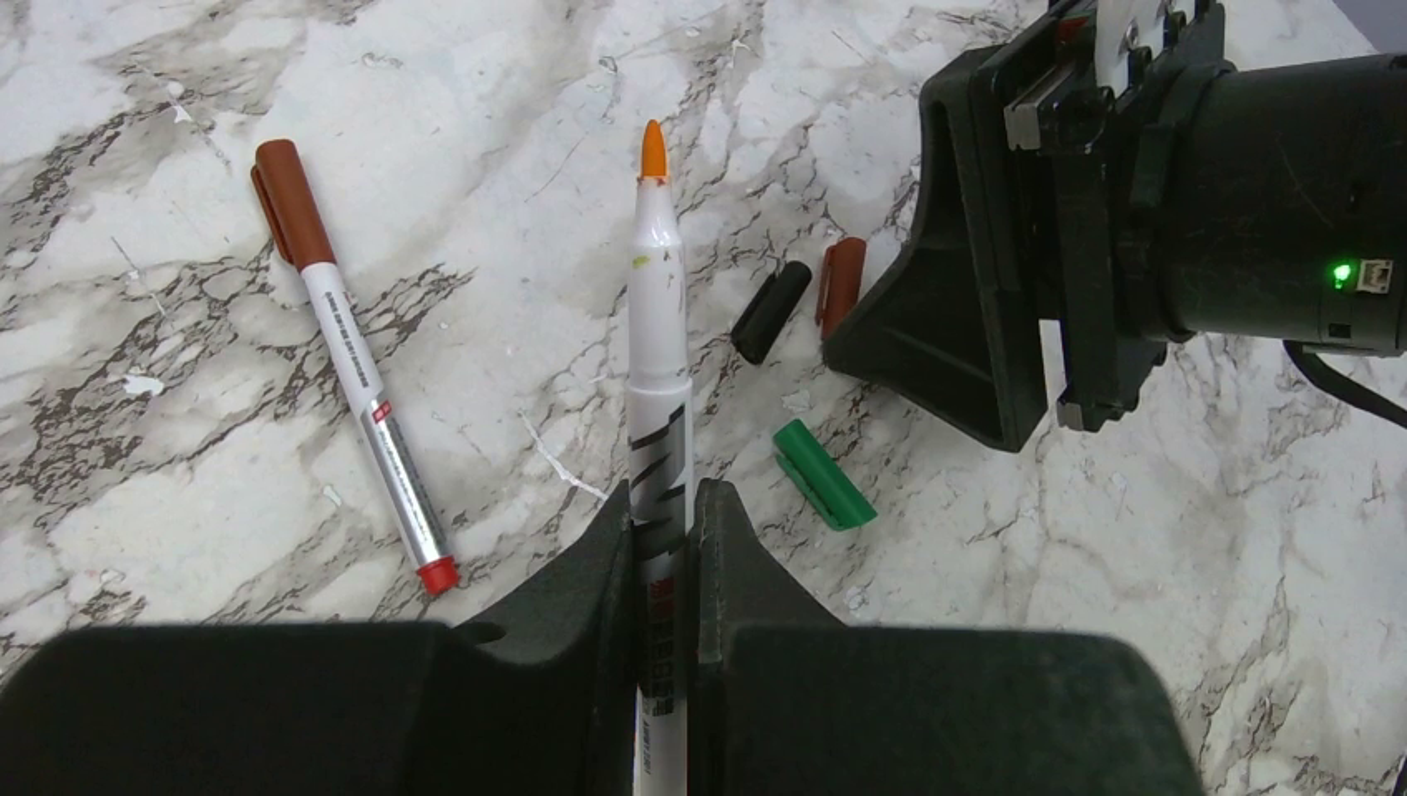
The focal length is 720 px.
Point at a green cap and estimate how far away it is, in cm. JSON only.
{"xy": [837, 501], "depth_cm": 23.5}
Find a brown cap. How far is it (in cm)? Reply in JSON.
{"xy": [281, 181], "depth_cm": 20.8}
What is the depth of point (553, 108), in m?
0.255
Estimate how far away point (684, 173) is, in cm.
26.5
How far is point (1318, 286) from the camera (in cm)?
13.7
